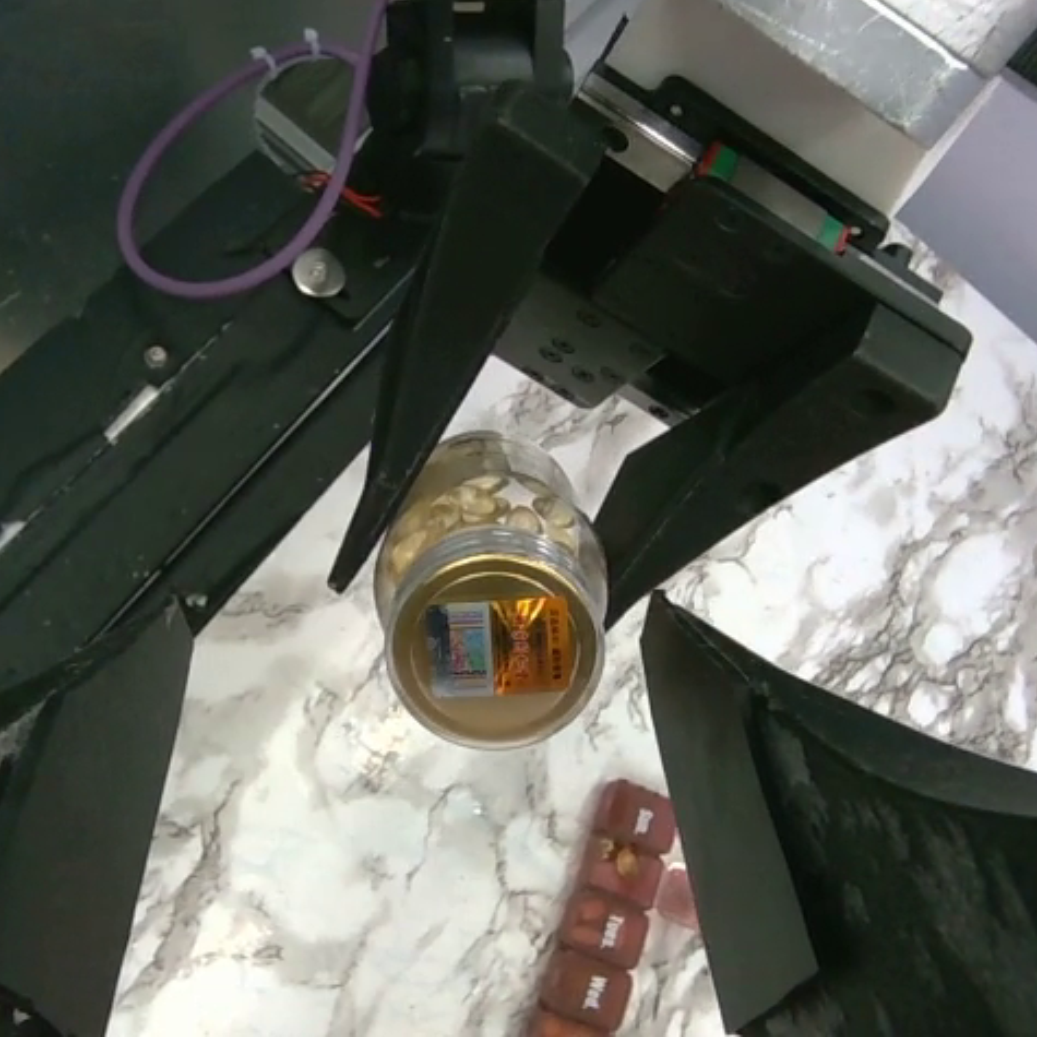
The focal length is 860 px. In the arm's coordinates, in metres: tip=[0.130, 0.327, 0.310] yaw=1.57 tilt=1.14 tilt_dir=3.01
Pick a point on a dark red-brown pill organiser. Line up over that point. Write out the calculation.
Dark red-brown pill organiser: at (610, 931)
Going straight down, the gripper lands at: (407, 632)
Error right in the picture ~ 0.166 m
Error up in the picture ~ -0.111 m
Picture right, in the arm's axes = (cos(yaw), sin(yaw)) = (cos(1.57), sin(1.57)) = (0.001, 1.000)
Picture up, in the arm's axes = (-sin(yaw), cos(yaw)) = (-1.000, 0.001)
Move = error right * picture right + error up * picture up = 0.166 * (0.001, 1.000) + (-0.111) * (-1.000, 0.001) = (0.111, 0.166) m
Target = tip + move = (0.130, 0.327) + (0.111, 0.166) = (0.241, 0.493) m
Length of the move = sqrt(0.111**2 + 0.166**2) = 0.200 m
Already lined up (within 0.02 m)? 0.200 >= 0.02, so no
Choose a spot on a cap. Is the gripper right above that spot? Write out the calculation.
Cap: at (496, 645)
Going straight down, the gripper lands at: (407, 632)
Error right in the picture ~ 0.016 m
Error up in the picture ~ -0.002 m
Picture right, in the arm's axes = (cos(yaw), sin(yaw)) = (cos(1.57), sin(1.57)) = (0.001, 1.000)
Picture up, in the arm's axes = (-sin(yaw), cos(yaw)) = (-1.000, 0.001)
Move = error right * picture right + error up * picture up = 0.016 * (0.001, 1.000) + (-0.002) * (-1.000, 0.001) = (0.002, 0.016) m
Target = tip + move = (0.130, 0.327) + (0.002, 0.016) = (0.132, 0.343) m
Length of the move = sqrt(0.002**2 + 0.016**2) = 0.016 m
Lined up (within 0.02 m)? 0.016 < 0.02, so yes
